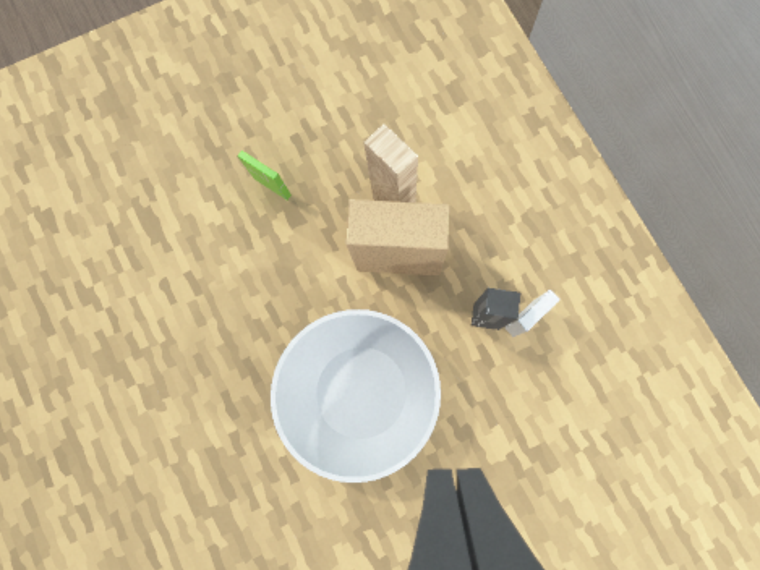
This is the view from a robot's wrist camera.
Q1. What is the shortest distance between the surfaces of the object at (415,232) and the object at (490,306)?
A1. About 47 mm

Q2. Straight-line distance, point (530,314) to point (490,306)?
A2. About 53 mm

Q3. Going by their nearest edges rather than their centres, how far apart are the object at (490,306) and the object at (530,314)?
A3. About 6 mm

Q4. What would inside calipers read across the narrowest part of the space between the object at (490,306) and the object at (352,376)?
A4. About 56 mm

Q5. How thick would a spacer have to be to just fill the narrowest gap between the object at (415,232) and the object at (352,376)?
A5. About 49 mm

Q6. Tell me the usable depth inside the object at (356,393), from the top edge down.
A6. About 58 mm

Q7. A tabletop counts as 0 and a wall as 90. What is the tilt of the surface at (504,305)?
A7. About 0°

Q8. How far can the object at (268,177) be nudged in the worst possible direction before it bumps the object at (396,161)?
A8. About 89 mm

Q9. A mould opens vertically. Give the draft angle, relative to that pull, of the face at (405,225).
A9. About 90°

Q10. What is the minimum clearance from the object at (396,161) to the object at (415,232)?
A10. About 14 mm

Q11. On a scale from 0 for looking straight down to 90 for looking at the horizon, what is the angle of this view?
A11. About 11°

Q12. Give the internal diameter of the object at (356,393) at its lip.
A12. About 144 mm

